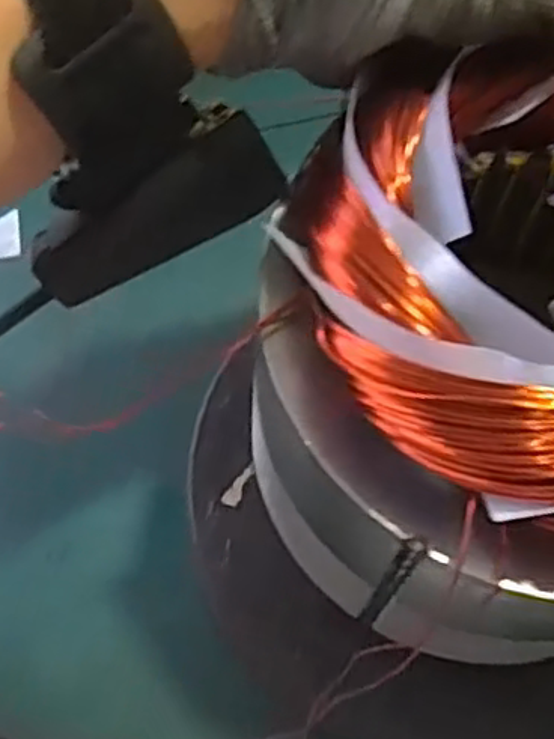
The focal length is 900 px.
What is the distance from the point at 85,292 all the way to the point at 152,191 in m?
0.033

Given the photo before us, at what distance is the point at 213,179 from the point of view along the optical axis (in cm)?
23.9

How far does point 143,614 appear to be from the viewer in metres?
0.359

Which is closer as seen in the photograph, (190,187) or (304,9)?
(304,9)

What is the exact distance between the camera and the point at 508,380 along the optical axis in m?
0.184

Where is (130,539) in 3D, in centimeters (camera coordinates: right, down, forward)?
(-5.9, 6.8, 36.9)

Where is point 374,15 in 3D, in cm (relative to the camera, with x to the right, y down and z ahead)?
(2.2, -8.1, 20.0)

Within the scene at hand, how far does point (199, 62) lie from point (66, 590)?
23.4 cm

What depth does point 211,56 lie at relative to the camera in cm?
20.7

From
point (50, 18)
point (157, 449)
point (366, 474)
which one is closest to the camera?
point (50, 18)

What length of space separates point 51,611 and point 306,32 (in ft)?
0.826

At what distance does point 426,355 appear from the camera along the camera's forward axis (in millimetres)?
190

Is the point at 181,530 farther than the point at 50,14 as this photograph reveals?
Yes

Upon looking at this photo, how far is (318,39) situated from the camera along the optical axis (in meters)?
0.210

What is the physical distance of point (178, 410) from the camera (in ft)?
1.243

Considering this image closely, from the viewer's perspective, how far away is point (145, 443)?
0.378 m

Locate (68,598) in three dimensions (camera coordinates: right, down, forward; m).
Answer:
(-0.082, 0.090, 0.364)

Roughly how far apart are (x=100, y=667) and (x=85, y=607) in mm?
23

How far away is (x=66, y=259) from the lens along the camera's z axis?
234 millimetres

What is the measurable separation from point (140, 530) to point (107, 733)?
74mm

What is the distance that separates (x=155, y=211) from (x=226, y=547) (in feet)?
0.526

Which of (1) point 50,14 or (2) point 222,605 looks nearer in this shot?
(1) point 50,14

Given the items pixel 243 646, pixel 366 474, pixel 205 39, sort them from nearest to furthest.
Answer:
pixel 205 39 → pixel 366 474 → pixel 243 646
